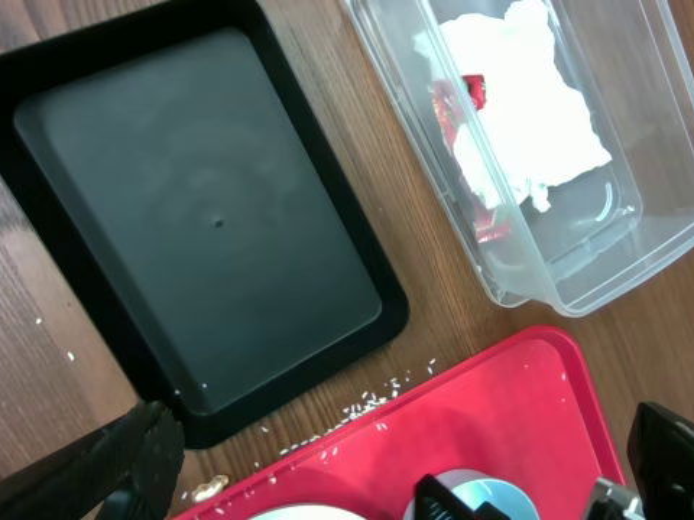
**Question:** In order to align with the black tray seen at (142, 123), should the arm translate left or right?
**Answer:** Left

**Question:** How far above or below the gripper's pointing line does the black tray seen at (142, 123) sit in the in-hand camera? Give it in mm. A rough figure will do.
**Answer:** 15 mm up

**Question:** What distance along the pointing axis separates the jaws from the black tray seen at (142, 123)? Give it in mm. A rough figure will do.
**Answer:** 266 mm

